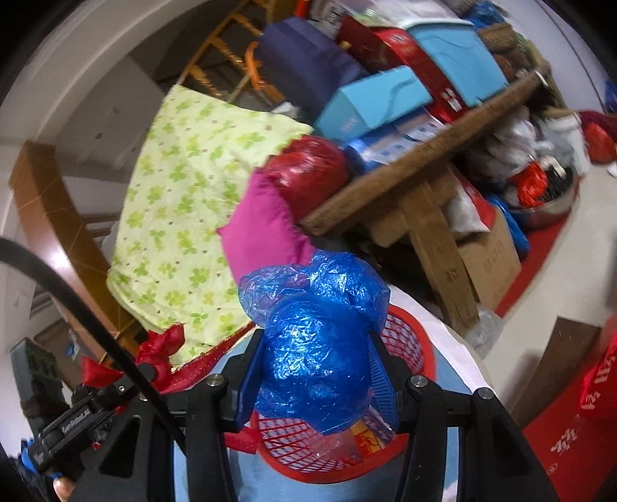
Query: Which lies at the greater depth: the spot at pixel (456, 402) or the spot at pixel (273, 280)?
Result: The spot at pixel (273, 280) is deeper.
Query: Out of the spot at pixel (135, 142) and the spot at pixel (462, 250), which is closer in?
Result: The nearer one is the spot at pixel (462, 250).
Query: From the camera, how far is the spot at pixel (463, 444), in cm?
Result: Estimated at 5.2 centimeters.
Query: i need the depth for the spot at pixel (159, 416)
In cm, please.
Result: It's roughly 5.7 centimeters from the lens.
